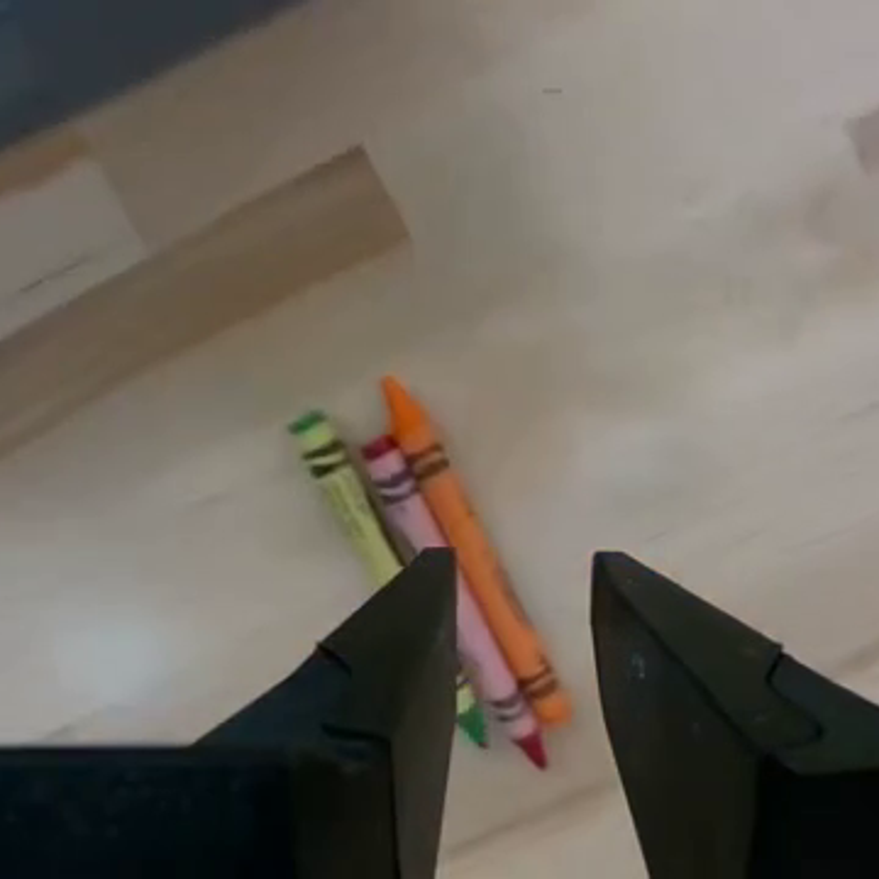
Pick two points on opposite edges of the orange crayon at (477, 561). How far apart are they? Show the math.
Actual size ≈ 9.4 cm
Endpoints: (386, 380), (560, 724)
Size in the image = sqrt((560 - 386)^2 + (724 - 380)^2) = 386 px
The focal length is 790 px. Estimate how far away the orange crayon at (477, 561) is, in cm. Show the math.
Distance from the camera = focal length * actual size / size in the image = 790 * 9.4 / 386 = 19.2 cm
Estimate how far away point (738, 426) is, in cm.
18.3
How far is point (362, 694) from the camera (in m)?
0.07
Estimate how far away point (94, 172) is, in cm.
16.9
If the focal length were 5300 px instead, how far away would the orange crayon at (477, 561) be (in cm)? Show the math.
Distance from the camera = focal length * actual size / size in the image = 5300 * 9.4 / 386 = 129.1 cm
